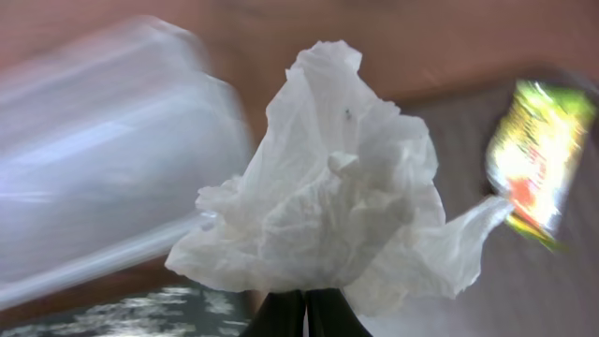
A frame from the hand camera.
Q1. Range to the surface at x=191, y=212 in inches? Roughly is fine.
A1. 11 inches

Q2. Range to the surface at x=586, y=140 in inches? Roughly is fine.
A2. 10 inches

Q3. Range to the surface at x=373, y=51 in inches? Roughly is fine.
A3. 11 inches

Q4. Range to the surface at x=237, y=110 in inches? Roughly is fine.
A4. 11 inches

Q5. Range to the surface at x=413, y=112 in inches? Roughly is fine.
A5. 10 inches

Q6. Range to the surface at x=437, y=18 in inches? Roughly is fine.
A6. 11 inches

